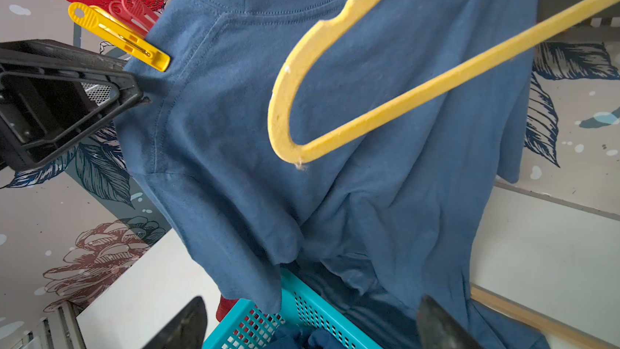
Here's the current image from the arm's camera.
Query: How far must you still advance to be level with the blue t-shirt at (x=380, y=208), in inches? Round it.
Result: 9 inches.
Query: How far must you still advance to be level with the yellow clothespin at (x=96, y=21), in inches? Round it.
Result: 5 inches.
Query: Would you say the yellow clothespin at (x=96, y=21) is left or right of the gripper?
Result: Left.
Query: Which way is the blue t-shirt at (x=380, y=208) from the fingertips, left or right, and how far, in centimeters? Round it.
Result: 10 centimeters right.
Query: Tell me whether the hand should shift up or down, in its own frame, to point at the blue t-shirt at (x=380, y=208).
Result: Down.
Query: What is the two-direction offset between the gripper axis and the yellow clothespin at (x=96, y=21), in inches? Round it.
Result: 6 inches left, 4 inches up.
